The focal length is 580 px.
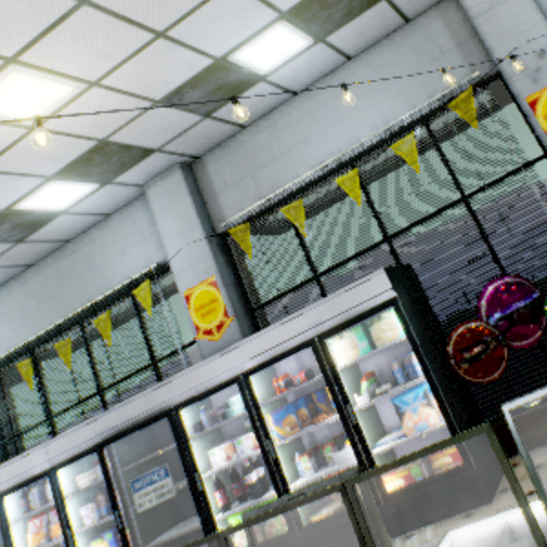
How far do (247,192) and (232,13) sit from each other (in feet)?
10.0

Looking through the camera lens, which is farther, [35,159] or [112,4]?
[35,159]

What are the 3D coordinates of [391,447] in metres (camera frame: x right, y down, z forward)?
(1.20, 1.64, 6.10)

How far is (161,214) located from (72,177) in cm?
136

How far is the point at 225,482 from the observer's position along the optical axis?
7.64 meters

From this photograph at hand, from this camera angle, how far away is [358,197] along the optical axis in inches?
275

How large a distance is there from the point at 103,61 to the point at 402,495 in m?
5.00

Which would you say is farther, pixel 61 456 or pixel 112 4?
pixel 61 456

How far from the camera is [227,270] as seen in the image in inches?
325

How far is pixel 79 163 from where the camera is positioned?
7325 millimetres

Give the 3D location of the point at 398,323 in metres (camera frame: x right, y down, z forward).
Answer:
(1.30, 0.47, 6.06)

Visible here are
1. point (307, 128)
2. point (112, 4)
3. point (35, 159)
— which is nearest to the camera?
point (112, 4)

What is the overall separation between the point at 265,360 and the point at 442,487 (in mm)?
2185

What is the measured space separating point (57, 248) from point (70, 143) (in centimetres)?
349

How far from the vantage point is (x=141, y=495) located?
7.49m

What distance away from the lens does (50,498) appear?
859cm

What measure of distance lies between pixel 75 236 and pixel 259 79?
435 cm

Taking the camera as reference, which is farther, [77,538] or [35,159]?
[77,538]

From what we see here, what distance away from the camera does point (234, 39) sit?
581cm

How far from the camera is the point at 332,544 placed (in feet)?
21.3

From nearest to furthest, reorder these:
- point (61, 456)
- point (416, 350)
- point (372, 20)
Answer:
point (416, 350) → point (372, 20) → point (61, 456)

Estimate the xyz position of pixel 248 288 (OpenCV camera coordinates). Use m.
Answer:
(-0.29, 0.14, 8.50)

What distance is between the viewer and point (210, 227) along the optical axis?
8.36 meters
